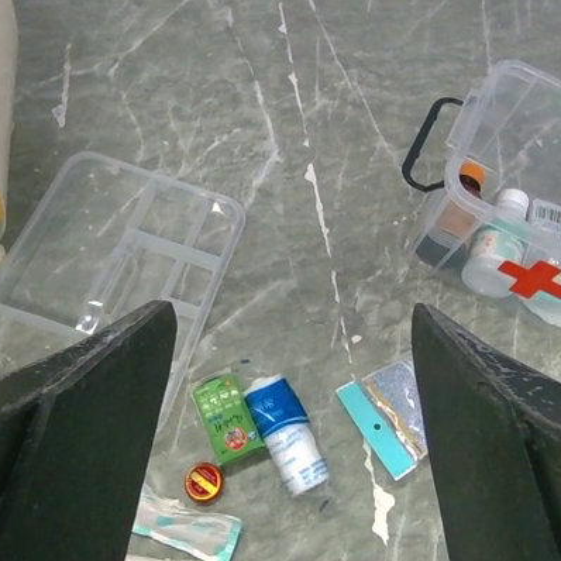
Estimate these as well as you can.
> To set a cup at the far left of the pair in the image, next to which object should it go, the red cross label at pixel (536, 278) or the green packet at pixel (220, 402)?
The green packet
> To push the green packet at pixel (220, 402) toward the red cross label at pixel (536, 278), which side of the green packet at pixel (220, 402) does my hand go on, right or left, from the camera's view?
Left
